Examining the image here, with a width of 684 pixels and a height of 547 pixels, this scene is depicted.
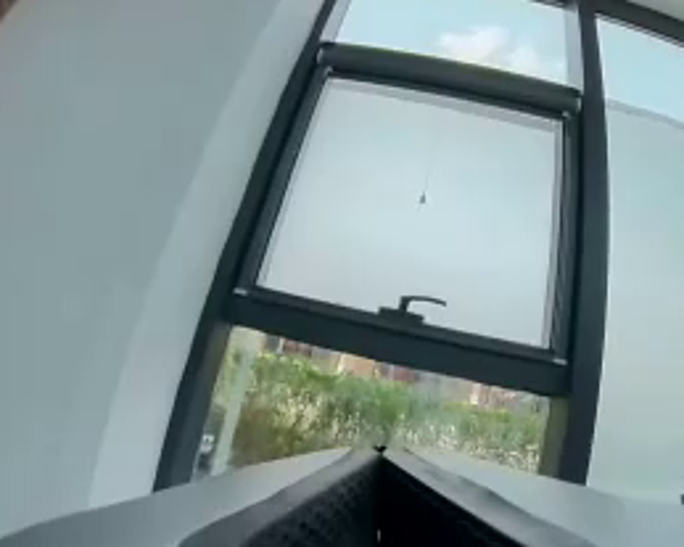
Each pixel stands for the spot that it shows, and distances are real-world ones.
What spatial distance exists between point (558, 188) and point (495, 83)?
1.288ft

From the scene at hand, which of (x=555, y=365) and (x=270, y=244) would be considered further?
(x=270, y=244)

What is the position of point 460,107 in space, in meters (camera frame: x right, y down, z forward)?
(0.370, -0.524, 1.152)

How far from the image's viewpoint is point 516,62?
4.005ft

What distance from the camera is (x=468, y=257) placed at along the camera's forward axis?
1.020 m

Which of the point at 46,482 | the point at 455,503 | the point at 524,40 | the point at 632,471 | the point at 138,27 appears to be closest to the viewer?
the point at 455,503

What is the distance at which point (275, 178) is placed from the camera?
3.594 feet

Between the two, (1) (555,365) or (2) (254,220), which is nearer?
(1) (555,365)

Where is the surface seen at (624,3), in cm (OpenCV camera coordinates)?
(118.8, -114.5, 123.8)

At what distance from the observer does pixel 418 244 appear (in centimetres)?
104.3

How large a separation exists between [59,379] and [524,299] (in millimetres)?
1077

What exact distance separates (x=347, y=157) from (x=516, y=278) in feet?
1.938

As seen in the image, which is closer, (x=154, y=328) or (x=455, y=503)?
(x=455, y=503)

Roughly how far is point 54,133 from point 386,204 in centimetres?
90.8

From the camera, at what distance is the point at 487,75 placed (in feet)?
3.697

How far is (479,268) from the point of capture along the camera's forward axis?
1010 millimetres

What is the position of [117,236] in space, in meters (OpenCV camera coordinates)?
(-0.464, -0.072, 0.770)

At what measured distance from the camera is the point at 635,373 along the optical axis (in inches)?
35.36

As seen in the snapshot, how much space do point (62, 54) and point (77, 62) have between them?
10.3 centimetres

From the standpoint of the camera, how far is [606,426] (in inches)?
34.33

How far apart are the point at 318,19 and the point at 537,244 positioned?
1.030 metres

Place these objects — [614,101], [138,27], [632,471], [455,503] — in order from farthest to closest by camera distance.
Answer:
1. [614,101]
2. [138,27]
3. [632,471]
4. [455,503]

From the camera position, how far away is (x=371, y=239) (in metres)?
1.060
